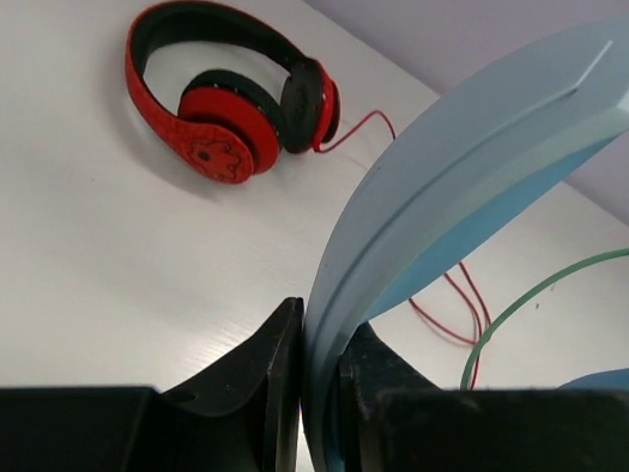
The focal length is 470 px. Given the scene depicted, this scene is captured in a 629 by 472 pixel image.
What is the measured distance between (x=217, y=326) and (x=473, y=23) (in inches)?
17.20

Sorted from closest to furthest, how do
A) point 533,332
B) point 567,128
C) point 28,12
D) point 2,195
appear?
1. point 567,128
2. point 2,195
3. point 28,12
4. point 533,332

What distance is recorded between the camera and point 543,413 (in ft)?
0.10

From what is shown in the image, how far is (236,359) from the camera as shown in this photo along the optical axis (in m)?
0.10

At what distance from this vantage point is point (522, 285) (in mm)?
533

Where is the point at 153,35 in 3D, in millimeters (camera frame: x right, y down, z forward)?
(-139, -173, 419)

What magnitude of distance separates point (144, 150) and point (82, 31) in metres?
0.12

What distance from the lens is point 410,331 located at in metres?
0.44

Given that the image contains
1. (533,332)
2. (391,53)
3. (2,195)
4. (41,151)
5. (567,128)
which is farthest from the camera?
(391,53)

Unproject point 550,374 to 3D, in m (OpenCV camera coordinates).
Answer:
(0.260, 0.152, 0.493)

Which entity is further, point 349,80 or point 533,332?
point 349,80

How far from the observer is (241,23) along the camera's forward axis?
45.9cm

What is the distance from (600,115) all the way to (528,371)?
475 mm

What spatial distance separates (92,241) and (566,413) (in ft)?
1.21

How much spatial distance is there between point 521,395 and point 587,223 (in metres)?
0.72

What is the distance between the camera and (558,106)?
7.9cm

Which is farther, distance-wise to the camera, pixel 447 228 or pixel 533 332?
pixel 533 332

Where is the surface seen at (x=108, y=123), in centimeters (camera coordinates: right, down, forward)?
(-16.9, -9.2, 39.7)

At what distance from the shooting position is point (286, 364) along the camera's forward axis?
96 mm

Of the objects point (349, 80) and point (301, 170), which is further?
point (349, 80)

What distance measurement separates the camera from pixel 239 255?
0.40 metres

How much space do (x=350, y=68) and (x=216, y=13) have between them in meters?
0.17

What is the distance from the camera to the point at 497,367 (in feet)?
1.53
